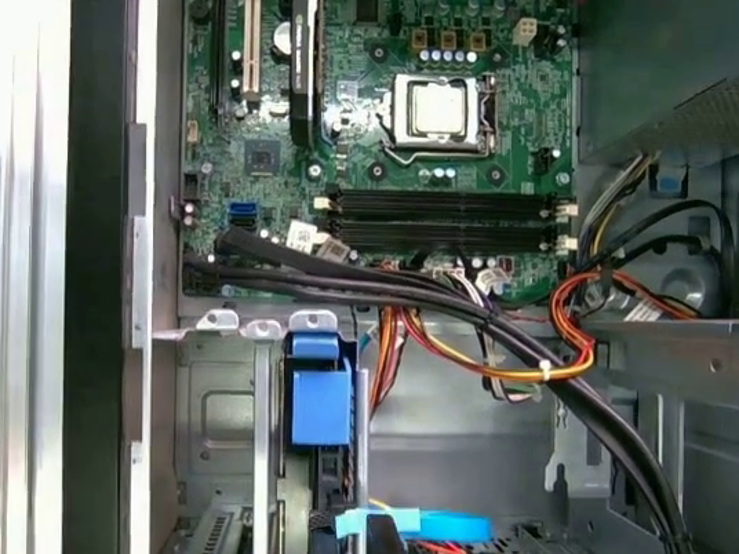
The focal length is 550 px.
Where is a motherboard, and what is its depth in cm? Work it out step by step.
Position in the image: (375, 124)
Edge pixels: (184, 138), (572, 142)
Apparent size = sqrt((572 - 184)^2 + (142 - 138)^2) = 388 px
Real size ≈ 24.6 cm
Distance from the camera = focal length * real size / apparent size = 550 * 24.6 / 388 = 34.9 cm
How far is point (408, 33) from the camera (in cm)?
34.5
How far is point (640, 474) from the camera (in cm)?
23.7
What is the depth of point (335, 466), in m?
0.204
